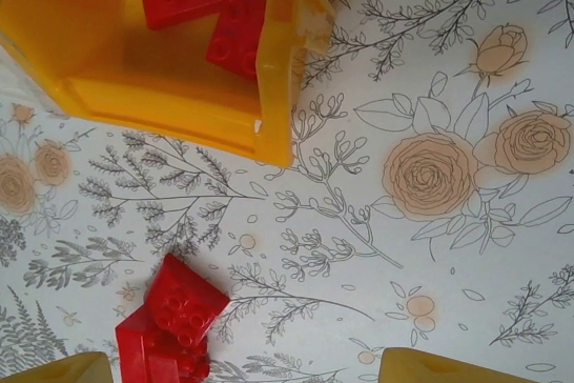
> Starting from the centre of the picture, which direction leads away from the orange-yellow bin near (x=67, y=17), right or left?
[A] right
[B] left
A
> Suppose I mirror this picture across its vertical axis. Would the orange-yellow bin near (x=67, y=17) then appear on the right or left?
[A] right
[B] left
A
